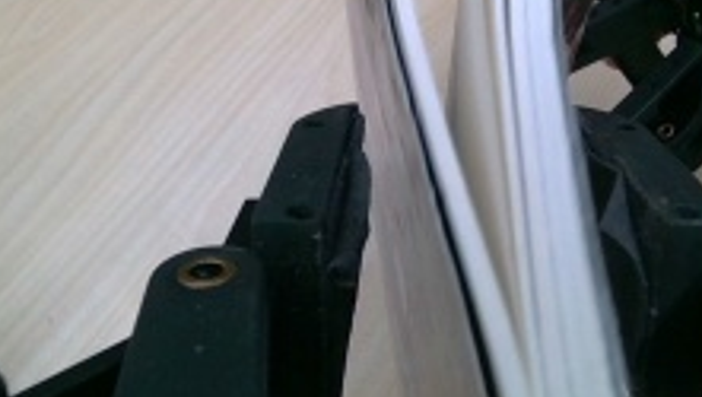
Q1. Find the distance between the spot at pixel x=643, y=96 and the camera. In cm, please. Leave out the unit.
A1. 21.7

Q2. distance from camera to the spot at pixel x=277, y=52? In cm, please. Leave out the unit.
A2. 38.9

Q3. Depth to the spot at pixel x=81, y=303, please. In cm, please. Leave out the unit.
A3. 32.4

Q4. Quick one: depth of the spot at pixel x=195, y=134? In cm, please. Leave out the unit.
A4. 36.5

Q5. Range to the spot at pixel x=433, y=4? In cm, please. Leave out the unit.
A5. 40.0

